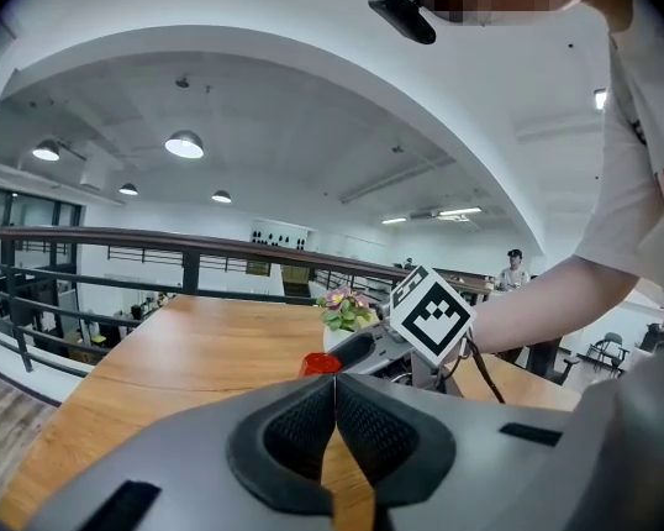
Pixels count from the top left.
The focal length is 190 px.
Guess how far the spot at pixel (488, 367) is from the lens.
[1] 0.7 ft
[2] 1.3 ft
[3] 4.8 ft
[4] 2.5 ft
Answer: 2
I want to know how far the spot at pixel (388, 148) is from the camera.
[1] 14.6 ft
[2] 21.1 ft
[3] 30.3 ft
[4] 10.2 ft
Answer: 4
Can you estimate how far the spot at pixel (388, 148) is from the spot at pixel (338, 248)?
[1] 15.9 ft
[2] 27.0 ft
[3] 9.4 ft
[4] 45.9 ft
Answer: 3
